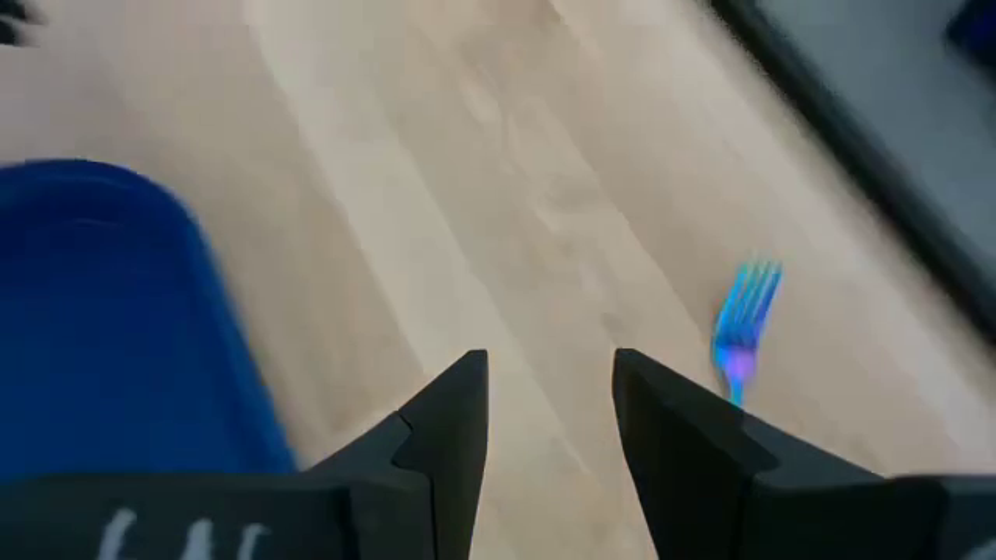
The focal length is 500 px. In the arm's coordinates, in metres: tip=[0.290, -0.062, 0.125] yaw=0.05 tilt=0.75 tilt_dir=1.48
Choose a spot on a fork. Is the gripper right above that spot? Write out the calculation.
Fork: at (741, 318)
Spot straight below the gripper: (483, 429)
Error right in the picture ≈ 0.140 m
Error up in the picture ≈ 0.061 m
Picture right, in the arm's axes = (cos(yaw), sin(yaw)) = (cos(0.05), sin(0.05)) = (0.999, 0.050)
Picture up, in the arm's axes = (-sin(yaw), cos(yaw)) = (-0.050, 0.999)
Move = error right × picture right + error up × picture up = 0.140 × (0.999, 0.050) + 0.061 × (-0.050, 0.999) = (0.137, 0.068) m
Target = tip + move = (0.290, -0.062) + (0.137, 0.068) = (0.427, 0.006) m
Length of the move = √(0.137² + 0.068²) = 0.153 m
Lined up (within 0.02 m)? 0.153 ≥ 0.02, so no
